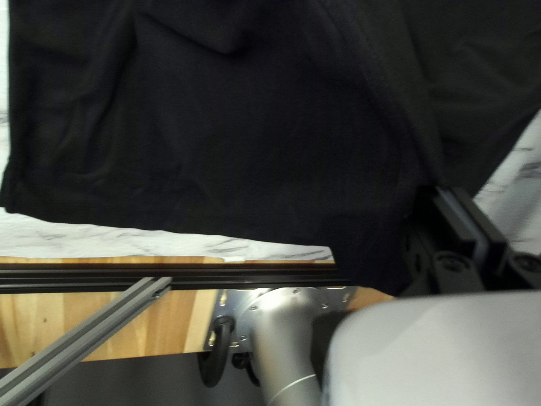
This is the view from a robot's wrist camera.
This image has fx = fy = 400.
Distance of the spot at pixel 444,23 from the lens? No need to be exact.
Approx. 32 centimeters.
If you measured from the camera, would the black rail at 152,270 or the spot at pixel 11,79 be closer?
The spot at pixel 11,79.
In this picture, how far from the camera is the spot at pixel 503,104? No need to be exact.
Approx. 36 centimeters.
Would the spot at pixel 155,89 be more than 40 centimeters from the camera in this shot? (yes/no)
No.
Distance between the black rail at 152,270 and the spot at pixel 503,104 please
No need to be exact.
Approx. 37 centimeters.
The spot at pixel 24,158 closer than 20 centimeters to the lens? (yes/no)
No.
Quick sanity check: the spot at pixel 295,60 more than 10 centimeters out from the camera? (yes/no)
Yes.
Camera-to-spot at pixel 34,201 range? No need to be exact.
Approx. 33 centimeters.
